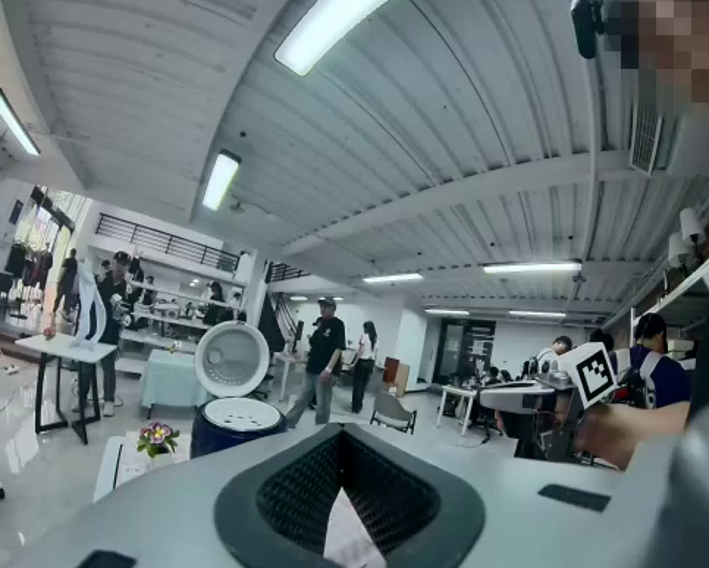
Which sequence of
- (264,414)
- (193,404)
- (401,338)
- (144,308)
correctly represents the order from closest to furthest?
(264,414), (193,404), (144,308), (401,338)

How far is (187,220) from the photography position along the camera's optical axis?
3.24m

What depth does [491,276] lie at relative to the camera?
380.5cm

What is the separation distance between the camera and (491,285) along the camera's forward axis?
418.2 cm

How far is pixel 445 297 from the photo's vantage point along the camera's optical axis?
16.664 feet

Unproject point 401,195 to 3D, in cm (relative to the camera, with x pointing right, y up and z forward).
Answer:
(53.4, 100.3, 248.3)

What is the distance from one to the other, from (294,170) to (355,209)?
93.0 centimetres

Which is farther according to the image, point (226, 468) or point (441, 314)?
point (441, 314)

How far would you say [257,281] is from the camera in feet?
13.38

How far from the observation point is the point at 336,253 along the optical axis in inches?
162.97

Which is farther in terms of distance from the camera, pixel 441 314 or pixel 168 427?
pixel 441 314

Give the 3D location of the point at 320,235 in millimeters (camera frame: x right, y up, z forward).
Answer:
(-524, 771, 3488)

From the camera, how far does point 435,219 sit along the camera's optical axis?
2.73 meters

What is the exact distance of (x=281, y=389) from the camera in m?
3.28

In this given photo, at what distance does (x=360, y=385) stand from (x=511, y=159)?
3.72 m

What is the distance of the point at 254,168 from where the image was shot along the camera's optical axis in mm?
2272

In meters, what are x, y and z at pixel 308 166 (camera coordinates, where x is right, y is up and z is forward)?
(-0.457, 1.247, 2.223)

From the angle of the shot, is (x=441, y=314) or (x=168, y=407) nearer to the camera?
(x=168, y=407)

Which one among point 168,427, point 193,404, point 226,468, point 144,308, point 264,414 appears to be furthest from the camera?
point 144,308

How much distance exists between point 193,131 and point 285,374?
11.418 ft

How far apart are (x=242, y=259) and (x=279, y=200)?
86.80 inches

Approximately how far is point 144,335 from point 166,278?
1028 millimetres

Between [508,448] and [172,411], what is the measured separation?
15.742 feet
